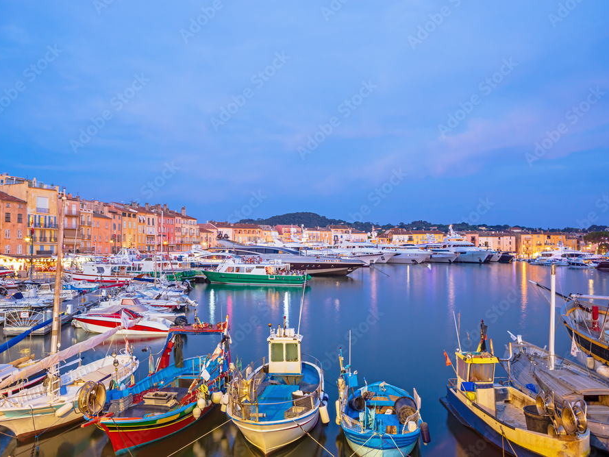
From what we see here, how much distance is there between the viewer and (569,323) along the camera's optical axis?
630 inches

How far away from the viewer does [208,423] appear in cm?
1000

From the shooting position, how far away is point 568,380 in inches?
379

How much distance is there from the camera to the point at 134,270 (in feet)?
131

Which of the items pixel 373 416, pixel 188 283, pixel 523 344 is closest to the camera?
pixel 373 416

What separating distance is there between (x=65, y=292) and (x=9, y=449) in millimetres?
20590

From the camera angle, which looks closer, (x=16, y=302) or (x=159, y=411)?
(x=159, y=411)

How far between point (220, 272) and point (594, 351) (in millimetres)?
32746

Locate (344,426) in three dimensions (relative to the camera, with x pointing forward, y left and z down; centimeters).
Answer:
(825, -79, 399)

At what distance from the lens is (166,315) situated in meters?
21.0

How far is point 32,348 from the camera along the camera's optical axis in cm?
1662

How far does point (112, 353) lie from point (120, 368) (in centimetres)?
458

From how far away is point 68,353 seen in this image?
987 centimetres

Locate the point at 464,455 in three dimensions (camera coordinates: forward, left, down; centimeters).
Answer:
(900, -346, 494)

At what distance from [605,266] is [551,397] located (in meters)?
75.9

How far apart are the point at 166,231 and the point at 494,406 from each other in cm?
6704

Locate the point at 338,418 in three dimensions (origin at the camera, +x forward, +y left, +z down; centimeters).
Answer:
(868, -72, 403)

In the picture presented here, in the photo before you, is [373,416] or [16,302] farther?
[16,302]

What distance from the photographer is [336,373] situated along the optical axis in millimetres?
14158

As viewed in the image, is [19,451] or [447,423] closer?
[19,451]

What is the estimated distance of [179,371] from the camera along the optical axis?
11.2 meters

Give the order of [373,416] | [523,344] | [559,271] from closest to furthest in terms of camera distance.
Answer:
[373,416] → [523,344] → [559,271]

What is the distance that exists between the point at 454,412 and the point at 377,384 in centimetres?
224
